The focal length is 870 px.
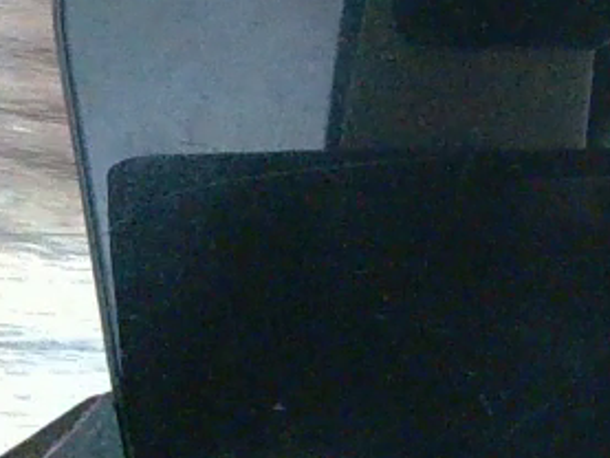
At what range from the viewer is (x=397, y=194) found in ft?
0.28

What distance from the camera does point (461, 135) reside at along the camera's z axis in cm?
8.2

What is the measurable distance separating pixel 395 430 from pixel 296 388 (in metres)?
0.01

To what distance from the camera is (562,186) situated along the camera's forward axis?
0.267 feet

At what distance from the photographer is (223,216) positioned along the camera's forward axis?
88mm

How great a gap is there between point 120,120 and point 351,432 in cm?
3.9

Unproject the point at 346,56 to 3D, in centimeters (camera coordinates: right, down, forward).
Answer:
(0.4, -1.6, 8.2)

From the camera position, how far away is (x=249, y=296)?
0.09m

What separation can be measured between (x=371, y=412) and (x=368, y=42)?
0.04 m

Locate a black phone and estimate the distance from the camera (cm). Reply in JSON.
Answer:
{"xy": [463, 144], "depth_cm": 8.2}

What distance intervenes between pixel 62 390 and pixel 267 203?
0.08 metres

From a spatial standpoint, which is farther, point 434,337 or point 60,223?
point 60,223

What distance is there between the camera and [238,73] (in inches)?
3.32

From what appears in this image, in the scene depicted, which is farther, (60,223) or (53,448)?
(60,223)

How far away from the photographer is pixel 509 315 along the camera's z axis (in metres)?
0.09

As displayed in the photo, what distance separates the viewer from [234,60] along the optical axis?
8.4cm

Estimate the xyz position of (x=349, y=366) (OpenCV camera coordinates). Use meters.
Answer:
(0.005, 0.014, 0.090)

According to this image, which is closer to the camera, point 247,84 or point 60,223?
point 247,84
